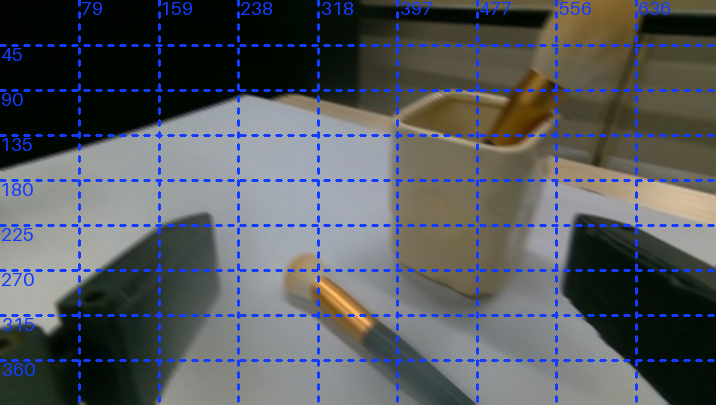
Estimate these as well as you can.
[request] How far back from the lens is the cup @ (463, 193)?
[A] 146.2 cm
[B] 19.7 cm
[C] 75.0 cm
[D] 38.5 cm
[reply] [B] 19.7 cm
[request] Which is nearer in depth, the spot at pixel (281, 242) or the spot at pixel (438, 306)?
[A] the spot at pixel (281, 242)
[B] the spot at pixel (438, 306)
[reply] [B] the spot at pixel (438, 306)
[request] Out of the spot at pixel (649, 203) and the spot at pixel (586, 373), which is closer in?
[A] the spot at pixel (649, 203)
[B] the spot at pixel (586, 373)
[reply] [B] the spot at pixel (586, 373)
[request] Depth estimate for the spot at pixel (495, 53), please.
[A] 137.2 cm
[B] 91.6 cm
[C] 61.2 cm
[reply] [A] 137.2 cm
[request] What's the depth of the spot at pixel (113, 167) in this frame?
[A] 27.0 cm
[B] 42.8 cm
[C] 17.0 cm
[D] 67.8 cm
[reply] [B] 42.8 cm
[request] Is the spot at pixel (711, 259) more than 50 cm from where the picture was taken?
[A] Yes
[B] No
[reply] [B] No
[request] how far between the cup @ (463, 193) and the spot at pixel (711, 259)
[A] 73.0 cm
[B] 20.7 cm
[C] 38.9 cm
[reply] [B] 20.7 cm
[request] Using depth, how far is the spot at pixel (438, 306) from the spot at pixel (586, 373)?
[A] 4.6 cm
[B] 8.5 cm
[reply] [B] 8.5 cm
